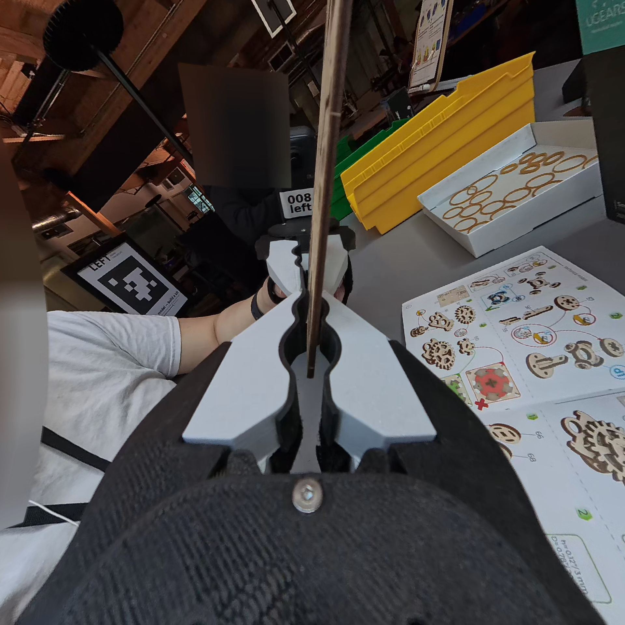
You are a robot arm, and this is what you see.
**What's the distance from my viewpoint to the point at (x=585, y=514)?**
I'd say 4.9 inches.

**Depth to the point at (x=560, y=517), please.**
5.1 inches or so.

**Which object has the greater depth, the point at (x=79, y=41) or the point at (x=68, y=518)?**
Probably the point at (x=79, y=41).

**For this image, determine the depth of the point at (x=46, y=197).**
About 182.9 inches from the camera.

**From the camera's point of view, is the point at (x=545, y=165) more than 20 inches away? True or false?**
False

**Find the depth of the point at (x=97, y=308).**
157.3 inches.

**how far is the point at (x=68, y=518) from the point at (x=545, y=165) in real life**
26.0 inches

